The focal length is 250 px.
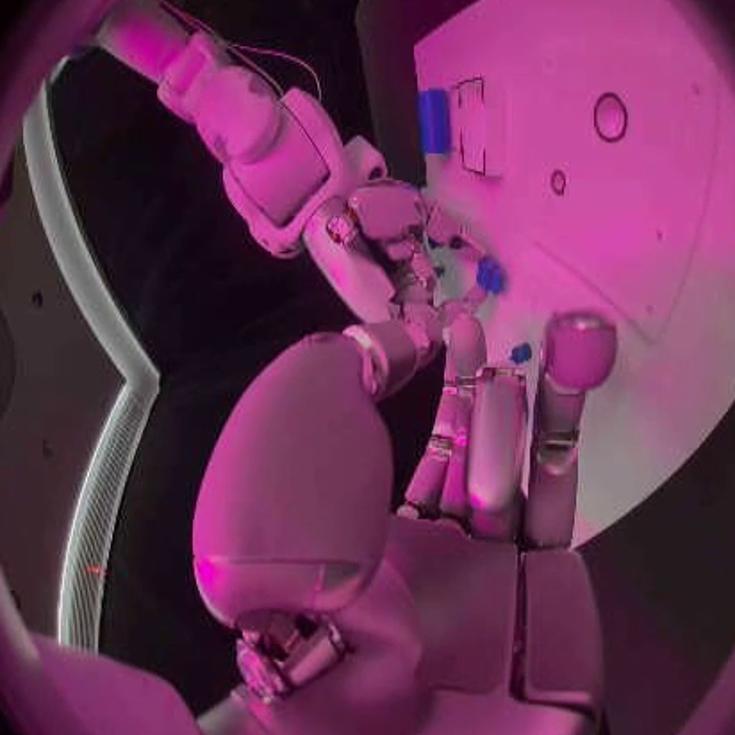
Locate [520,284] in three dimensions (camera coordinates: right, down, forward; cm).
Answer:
(13.2, -5.9, 18.0)

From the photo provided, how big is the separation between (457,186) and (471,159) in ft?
0.22

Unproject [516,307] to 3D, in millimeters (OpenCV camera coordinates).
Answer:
(136, -45, 194)

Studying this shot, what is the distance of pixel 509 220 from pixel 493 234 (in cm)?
2.8

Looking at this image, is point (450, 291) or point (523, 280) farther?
point (450, 291)

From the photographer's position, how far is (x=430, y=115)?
195 mm

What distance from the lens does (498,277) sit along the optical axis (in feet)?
0.66

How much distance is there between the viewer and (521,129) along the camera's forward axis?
0.12 m

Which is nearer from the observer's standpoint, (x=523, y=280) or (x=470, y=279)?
(x=523, y=280)

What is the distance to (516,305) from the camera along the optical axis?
193mm

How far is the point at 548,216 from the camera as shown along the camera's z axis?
12.3 centimetres

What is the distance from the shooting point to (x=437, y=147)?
0.21 m

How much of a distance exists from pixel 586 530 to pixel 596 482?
5.0 centimetres

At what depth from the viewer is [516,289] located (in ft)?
0.61

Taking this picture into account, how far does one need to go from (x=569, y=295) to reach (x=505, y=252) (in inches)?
3.06

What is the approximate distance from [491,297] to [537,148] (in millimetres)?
135

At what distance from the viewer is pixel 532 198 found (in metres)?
0.13

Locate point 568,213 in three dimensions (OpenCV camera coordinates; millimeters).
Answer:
(121, -79, 105)

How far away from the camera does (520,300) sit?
18.6 centimetres

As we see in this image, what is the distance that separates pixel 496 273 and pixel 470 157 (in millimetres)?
89
